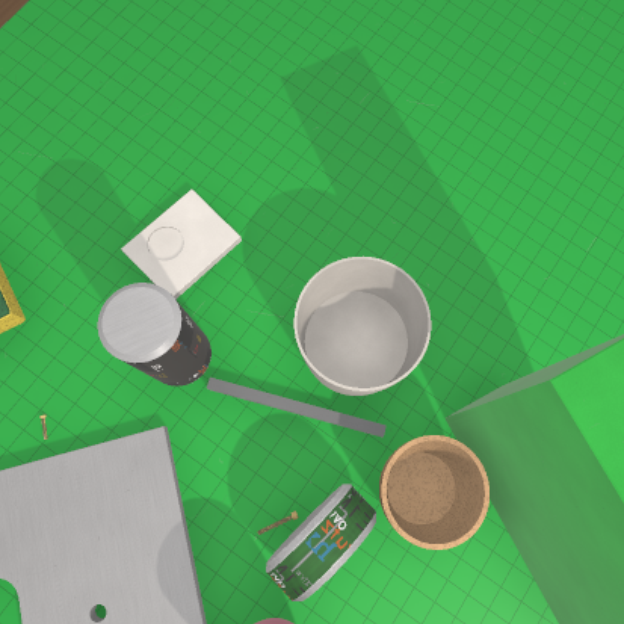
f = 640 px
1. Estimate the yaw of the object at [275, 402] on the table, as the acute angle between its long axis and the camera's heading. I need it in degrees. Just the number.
73
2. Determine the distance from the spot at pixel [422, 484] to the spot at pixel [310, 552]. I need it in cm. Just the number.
13
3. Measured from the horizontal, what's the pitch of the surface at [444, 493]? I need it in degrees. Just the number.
0
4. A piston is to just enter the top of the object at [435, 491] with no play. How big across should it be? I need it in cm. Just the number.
7
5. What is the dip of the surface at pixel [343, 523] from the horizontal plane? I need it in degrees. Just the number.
29
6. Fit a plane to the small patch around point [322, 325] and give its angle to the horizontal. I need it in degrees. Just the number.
0
